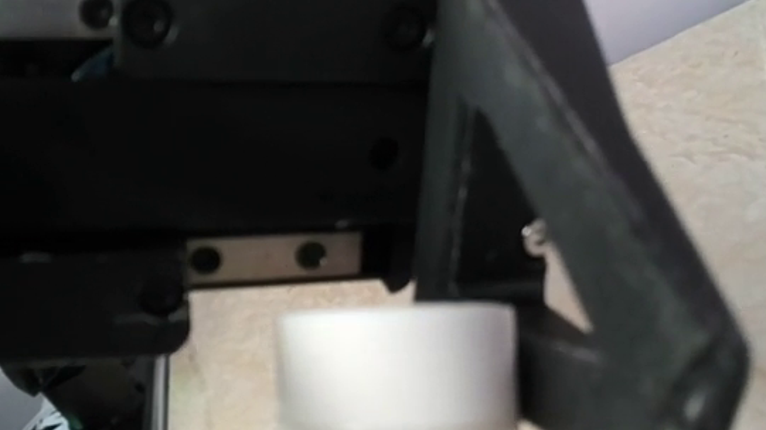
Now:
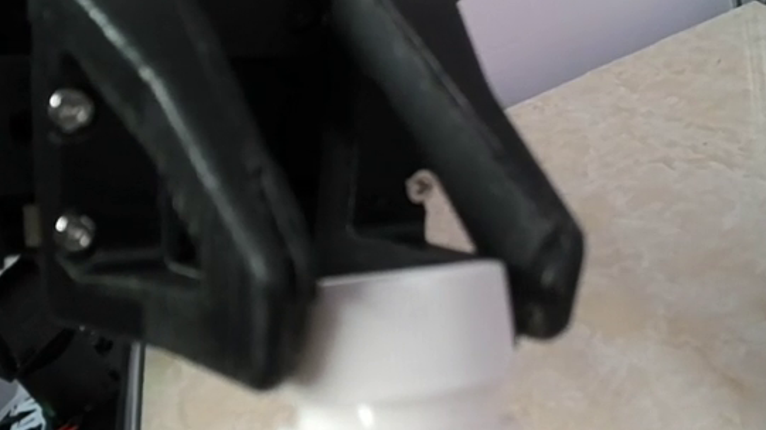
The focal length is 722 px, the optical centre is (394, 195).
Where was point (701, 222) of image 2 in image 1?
[725, 215]
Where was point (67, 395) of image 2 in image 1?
[92, 407]
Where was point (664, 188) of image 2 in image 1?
[686, 182]
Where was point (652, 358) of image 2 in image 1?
hidden
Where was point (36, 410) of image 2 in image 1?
[61, 424]
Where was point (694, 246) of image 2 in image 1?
[718, 239]
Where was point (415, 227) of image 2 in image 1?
moved
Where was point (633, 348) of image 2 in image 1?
hidden
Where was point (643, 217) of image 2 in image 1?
hidden
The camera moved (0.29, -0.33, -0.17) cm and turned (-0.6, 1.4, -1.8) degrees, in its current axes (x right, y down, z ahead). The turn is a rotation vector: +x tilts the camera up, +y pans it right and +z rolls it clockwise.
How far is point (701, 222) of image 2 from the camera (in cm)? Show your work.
Same point in image 1: (725, 215)
Lens distortion: too large to triangulate
Depth ≈ 47.9 cm
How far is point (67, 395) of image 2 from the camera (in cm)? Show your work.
Same point in image 1: (92, 407)
Lens distortion: too large to triangulate
Depth ≈ 50.8 cm
